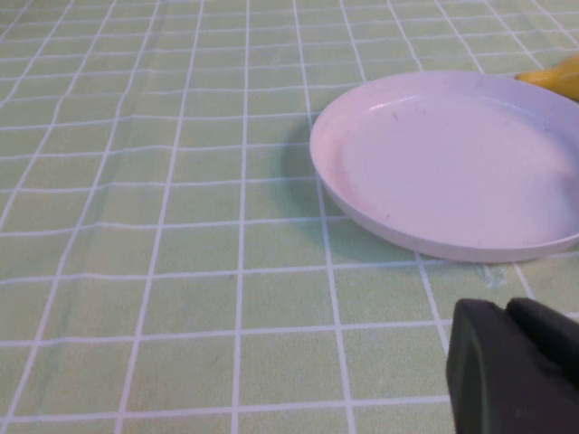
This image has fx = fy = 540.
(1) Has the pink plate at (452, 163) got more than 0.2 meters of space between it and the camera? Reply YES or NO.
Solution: YES
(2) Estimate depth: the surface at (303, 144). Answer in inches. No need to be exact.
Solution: Approx. 15 inches
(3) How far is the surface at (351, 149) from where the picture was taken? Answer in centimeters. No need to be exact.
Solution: Approx. 37 centimeters
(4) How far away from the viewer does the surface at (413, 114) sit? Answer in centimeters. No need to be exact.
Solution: Approx. 40 centimeters
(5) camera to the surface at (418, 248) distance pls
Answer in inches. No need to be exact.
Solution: Approx. 11 inches
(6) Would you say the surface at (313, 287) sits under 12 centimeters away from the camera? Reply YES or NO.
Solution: NO
